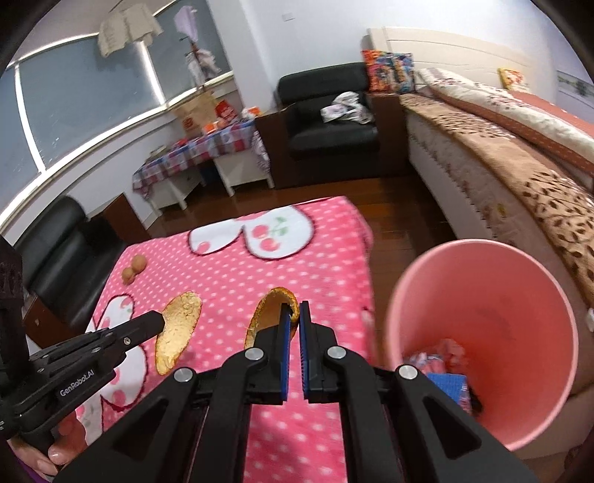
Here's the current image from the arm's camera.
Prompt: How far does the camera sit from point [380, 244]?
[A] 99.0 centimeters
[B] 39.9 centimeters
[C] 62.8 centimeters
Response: A

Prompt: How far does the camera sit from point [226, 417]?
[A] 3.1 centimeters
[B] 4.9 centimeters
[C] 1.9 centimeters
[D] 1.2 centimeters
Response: B

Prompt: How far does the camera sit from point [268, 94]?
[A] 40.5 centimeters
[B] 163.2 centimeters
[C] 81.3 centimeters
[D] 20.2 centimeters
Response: B

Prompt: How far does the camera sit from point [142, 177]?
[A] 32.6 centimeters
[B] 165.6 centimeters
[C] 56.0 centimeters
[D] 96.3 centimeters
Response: B

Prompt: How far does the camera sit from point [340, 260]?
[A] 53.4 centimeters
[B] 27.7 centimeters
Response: B

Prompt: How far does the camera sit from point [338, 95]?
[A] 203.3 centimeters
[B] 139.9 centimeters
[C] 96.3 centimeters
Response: B

